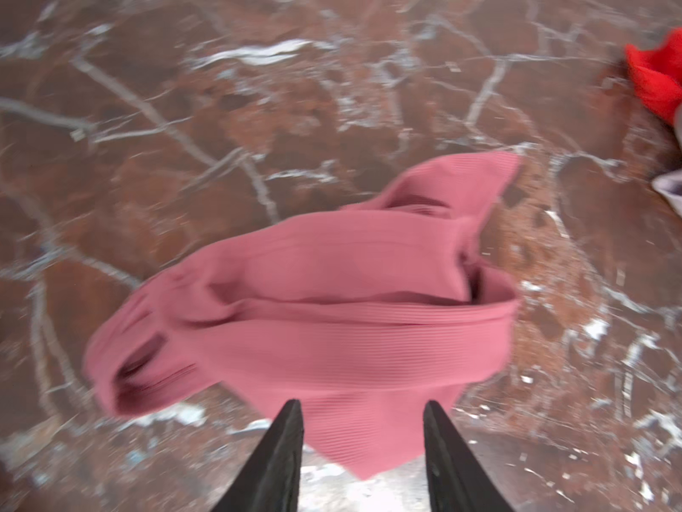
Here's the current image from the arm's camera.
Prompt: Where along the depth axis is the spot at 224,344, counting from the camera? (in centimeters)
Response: It's 16.6 centimetres away.

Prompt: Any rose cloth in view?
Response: yes

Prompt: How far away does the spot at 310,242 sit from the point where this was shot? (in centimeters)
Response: The depth is 17.0 centimetres.

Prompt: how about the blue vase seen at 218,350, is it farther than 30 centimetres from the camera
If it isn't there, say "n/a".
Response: n/a

